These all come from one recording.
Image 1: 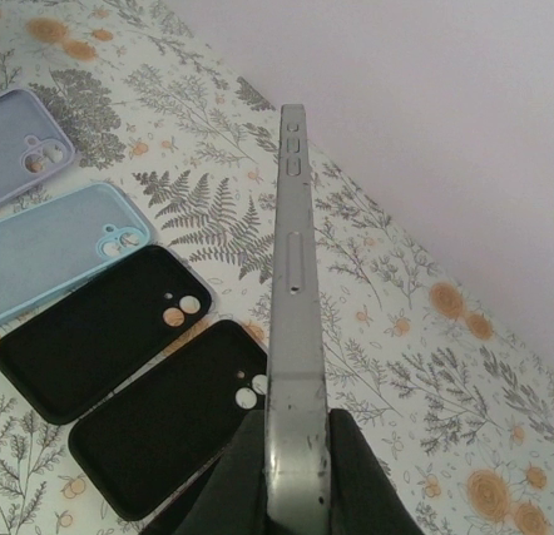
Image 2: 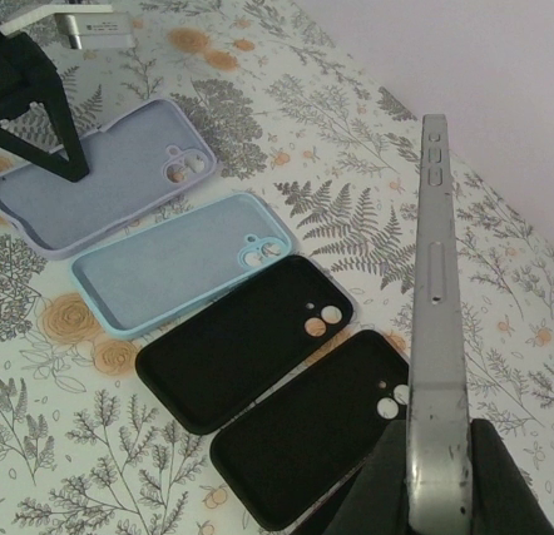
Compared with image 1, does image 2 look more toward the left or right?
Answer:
left
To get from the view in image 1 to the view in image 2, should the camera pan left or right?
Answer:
left
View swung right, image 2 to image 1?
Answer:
yes
